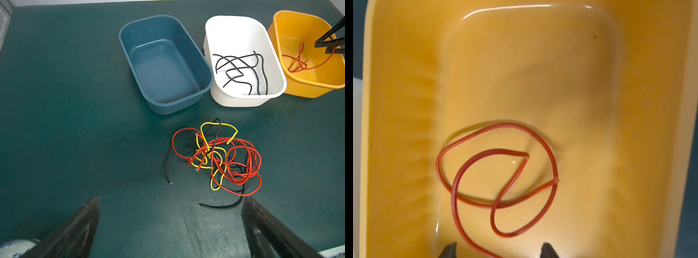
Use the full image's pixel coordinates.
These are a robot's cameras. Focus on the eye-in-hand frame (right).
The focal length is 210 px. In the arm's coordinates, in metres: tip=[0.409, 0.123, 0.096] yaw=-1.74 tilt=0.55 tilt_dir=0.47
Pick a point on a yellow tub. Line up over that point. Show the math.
Yellow tub: pixel (406, 82)
Spot straight below the gripper: (527, 200)
Gap right in the picture ≈ -0.078 m
Gap up in the picture ≈ 0.082 m
Picture right, in the arm's axes = (cos(yaw), sin(yaw)) = (cos(-1.74), sin(-1.74)) = (-0.168, -0.986)
Picture up, in the arm's axes = (-sin(yaw), cos(yaw)) = (0.986, -0.168)
Move = gap right · picture right + gap up · picture up = -0.078 · (-0.168, -0.986) + 0.082 · (0.986, -0.168) = (0.094, 0.063) m
Target = tip + move = (0.409, 0.123) + (0.094, 0.063) = (0.503, 0.186) m
Distance to move = √(0.094² + 0.063²) = 0.113 m
Lined up before moving (within 0.02 m)? 0.113 ≥ 0.02, so no
